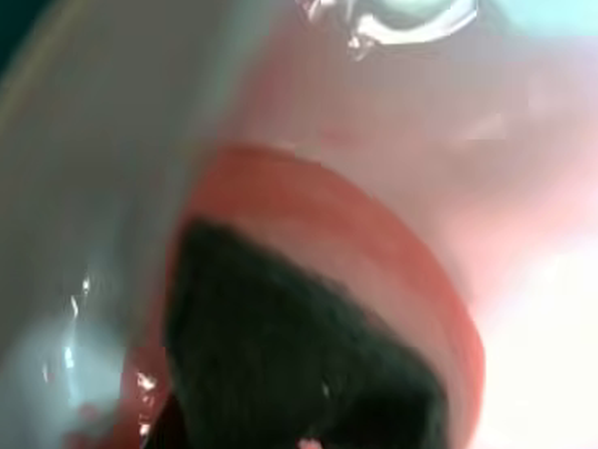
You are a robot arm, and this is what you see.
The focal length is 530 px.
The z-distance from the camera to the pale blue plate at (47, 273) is 8.8 cm.
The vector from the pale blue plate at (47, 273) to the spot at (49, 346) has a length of 1.5 cm.
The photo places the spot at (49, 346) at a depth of 9.3 cm.
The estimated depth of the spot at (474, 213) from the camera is 10.0 cm.
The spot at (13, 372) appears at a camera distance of 9.2 cm.
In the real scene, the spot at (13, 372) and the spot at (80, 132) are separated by 4.9 cm, point to point.
